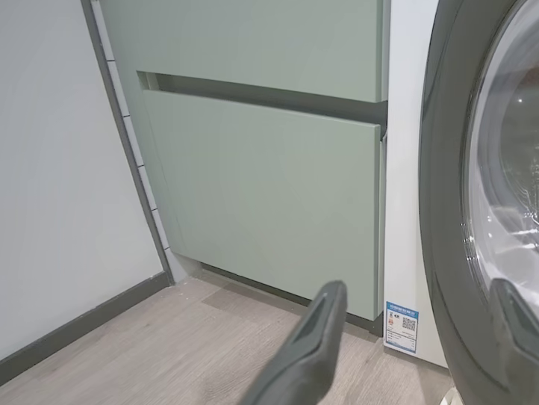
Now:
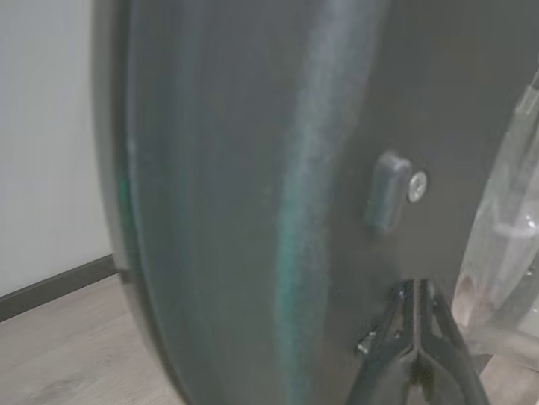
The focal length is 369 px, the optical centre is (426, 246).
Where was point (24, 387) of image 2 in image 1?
out of view
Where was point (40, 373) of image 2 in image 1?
out of view
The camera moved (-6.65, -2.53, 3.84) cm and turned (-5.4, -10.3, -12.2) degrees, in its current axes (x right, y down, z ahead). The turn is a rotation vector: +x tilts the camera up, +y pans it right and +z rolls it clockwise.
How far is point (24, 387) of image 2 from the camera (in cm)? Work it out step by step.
In image 1: out of view, so can't triangulate
Estimated depth ~ 56.9 cm
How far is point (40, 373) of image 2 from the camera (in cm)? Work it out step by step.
In image 1: out of view, so can't triangulate
Estimated depth ~ 59.1 cm
